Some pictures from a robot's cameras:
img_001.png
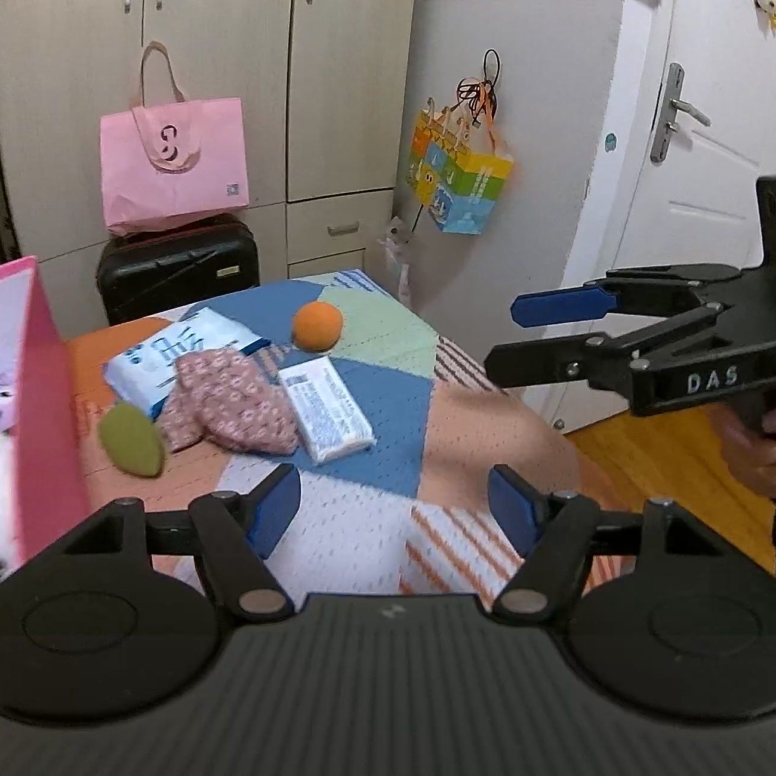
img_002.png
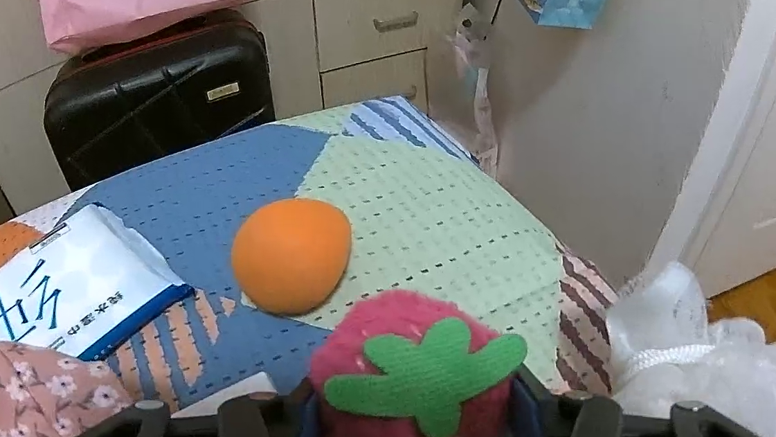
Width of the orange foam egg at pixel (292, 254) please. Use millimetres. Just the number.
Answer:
44
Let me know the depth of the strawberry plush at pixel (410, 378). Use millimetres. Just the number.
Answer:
123
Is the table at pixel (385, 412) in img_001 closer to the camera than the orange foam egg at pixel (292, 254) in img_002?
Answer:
nope
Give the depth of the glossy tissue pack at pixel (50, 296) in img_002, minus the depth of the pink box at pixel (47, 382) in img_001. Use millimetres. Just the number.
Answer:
-49
